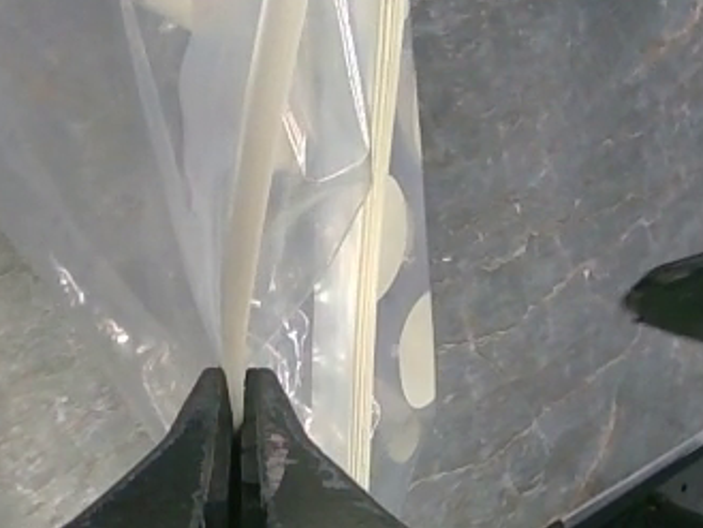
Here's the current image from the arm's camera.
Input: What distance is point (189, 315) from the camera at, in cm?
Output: 33.8 cm
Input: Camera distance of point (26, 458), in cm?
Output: 29.9 cm
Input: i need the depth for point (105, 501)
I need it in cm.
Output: 8.7 cm
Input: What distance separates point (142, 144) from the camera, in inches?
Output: 12.5 in
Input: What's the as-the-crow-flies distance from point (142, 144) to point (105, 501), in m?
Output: 0.247 m
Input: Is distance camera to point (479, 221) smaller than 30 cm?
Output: no
